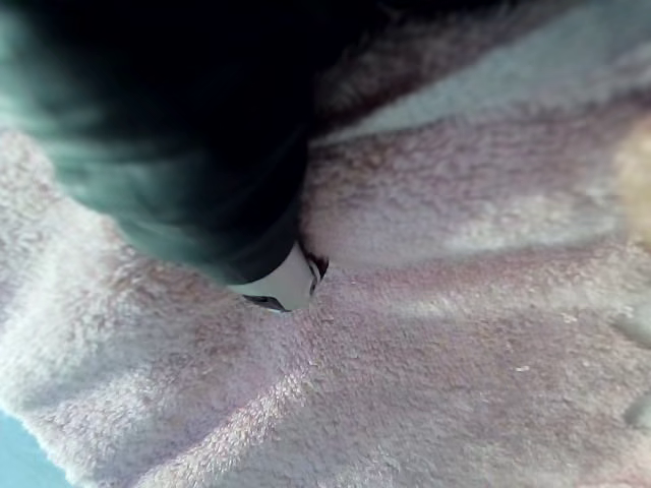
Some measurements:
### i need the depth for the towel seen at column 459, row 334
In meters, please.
about 0.121 m

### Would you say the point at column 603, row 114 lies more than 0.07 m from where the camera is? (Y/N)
Y

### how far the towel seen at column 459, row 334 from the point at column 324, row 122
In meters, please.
about 0.095 m

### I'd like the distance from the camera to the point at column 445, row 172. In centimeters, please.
about 10.3 cm

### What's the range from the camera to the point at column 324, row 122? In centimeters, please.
about 10.1 cm

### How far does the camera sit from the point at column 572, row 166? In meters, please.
about 0.101 m

